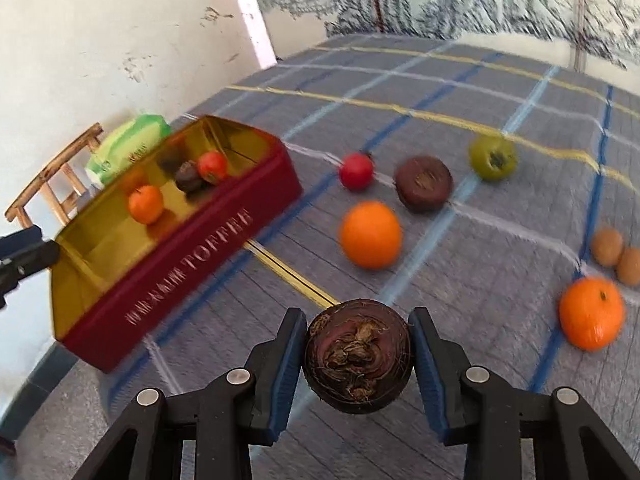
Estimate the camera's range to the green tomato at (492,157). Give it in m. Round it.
0.21
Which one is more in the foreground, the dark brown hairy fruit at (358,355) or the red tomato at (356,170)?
dark brown hairy fruit
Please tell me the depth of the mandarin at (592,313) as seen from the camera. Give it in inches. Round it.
5
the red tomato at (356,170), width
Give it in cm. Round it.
3
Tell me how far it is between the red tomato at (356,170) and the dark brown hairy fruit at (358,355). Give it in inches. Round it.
6
